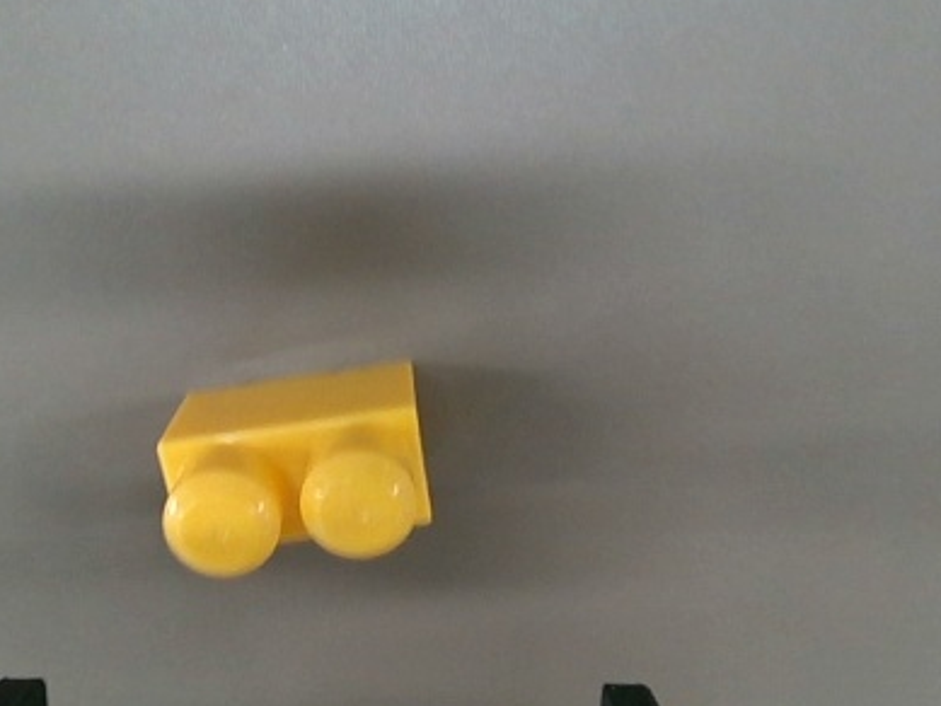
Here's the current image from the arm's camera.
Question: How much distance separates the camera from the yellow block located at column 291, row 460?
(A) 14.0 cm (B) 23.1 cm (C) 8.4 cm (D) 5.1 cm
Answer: (B) 23.1 cm

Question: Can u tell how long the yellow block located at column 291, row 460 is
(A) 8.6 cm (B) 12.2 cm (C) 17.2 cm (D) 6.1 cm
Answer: (D) 6.1 cm

